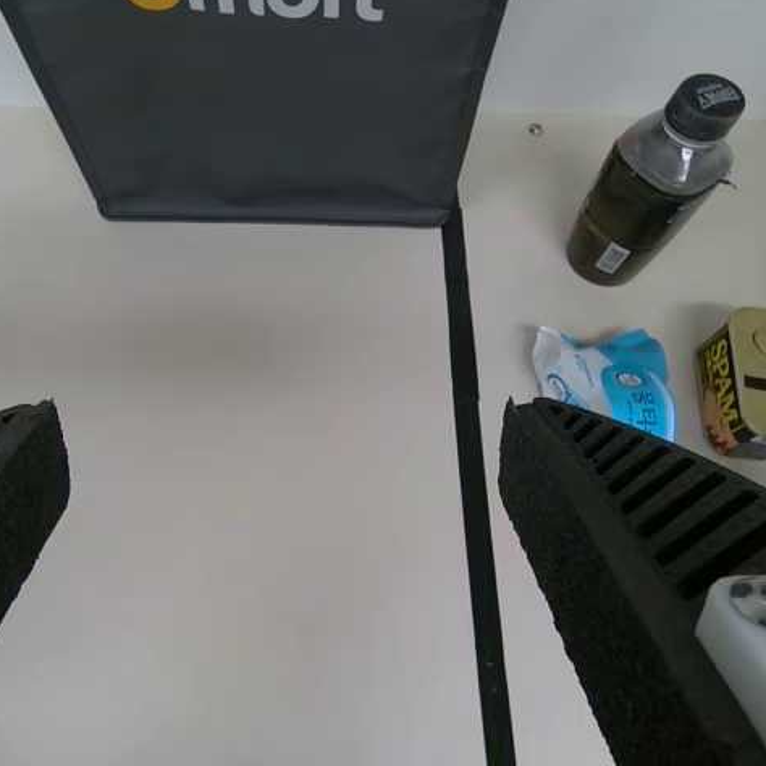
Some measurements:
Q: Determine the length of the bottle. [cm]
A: roughly 17.0cm
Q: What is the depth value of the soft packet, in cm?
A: roughly 43.3cm
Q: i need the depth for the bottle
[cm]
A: roughly 43.4cm
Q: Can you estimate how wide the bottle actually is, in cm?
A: roughly 7.6cm
